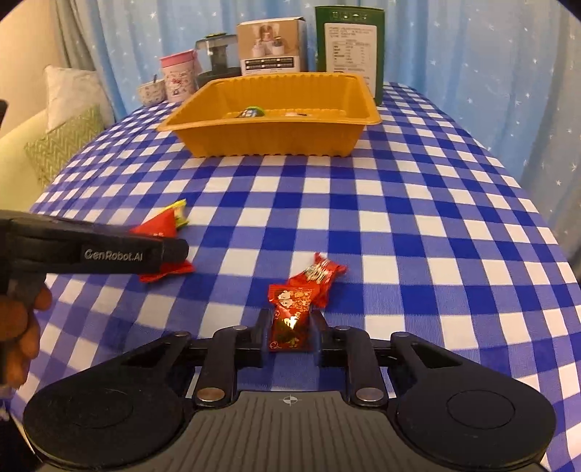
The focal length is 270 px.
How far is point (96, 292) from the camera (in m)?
0.201
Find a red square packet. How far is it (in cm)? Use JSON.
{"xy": [289, 330], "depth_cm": 13.5}
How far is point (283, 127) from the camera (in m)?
0.287
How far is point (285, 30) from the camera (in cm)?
42.4
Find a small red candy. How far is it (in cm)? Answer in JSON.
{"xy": [319, 276], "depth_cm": 18.2}
